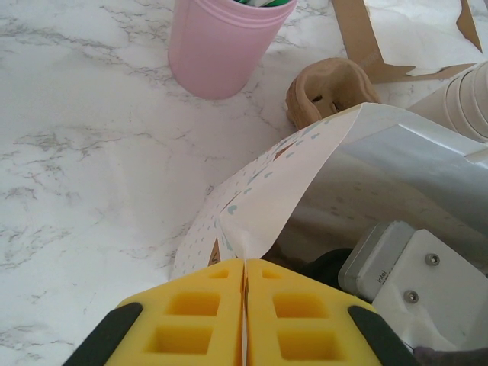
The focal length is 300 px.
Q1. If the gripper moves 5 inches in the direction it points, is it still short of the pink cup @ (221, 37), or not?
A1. yes

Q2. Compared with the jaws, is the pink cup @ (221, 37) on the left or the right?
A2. left

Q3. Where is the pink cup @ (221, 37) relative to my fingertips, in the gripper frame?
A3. left by 0.9 inches, up by 2.2 inches, forward by 8.6 inches

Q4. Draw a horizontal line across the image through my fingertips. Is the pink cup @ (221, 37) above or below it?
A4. above

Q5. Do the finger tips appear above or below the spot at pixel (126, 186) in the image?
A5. below

